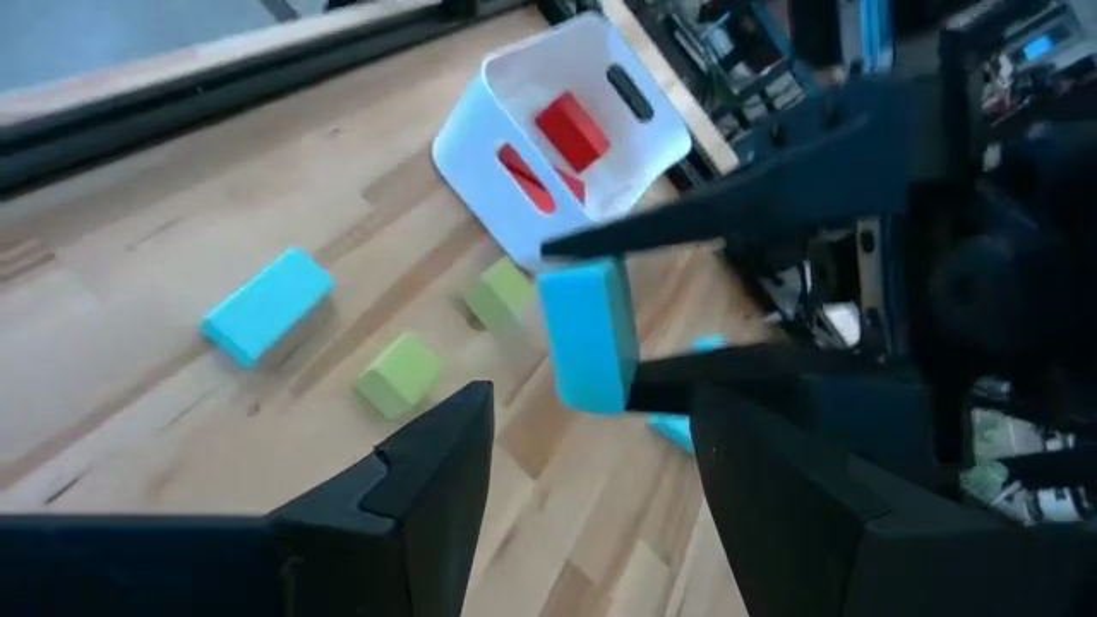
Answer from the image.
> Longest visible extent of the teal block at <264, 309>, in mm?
60
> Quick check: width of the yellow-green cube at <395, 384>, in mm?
40
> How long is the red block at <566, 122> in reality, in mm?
57
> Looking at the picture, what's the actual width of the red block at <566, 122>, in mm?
39
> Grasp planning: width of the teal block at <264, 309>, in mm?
31
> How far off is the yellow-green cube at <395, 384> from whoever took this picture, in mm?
272
